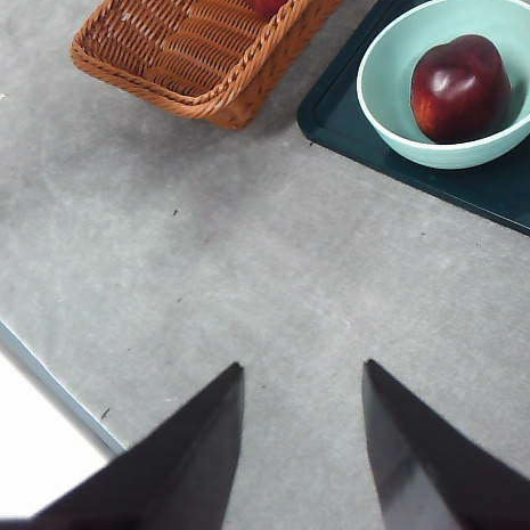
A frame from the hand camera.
Would a rightward sideways sweep of the gripper, in the camera's view, be the direction that could clip the plum?
Options: yes | no
yes
If the plum slid straight toward the gripper, which way would it move across this image, left or right?
Options: left | right
left
